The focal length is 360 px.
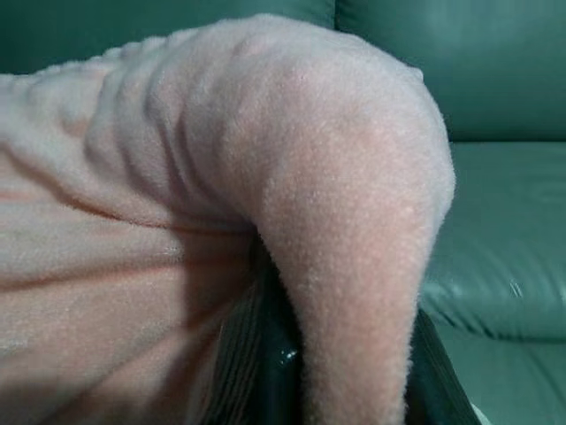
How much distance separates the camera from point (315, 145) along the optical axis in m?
0.061

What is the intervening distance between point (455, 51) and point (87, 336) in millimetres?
583

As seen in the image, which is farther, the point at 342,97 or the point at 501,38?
the point at 501,38

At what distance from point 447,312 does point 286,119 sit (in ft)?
1.346

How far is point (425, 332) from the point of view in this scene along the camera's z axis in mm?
61

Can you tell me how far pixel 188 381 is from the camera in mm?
91

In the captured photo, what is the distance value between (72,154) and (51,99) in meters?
0.029

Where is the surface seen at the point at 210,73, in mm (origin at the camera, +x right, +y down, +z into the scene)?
(-18, -33, 89)

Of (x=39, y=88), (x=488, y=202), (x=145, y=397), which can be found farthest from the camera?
(x=488, y=202)

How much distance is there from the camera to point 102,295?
0.324ft

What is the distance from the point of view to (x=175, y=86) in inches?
3.81

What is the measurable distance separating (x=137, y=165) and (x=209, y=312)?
0.150ft

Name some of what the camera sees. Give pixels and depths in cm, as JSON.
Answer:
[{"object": "pillow", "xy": [177, 177], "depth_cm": 9.7}]

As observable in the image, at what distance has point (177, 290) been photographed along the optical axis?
10.1cm

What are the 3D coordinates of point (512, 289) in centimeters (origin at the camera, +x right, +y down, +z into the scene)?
(25.9, 9.1, 41.3)

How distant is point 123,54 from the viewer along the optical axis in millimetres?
135

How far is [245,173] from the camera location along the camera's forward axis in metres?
0.070
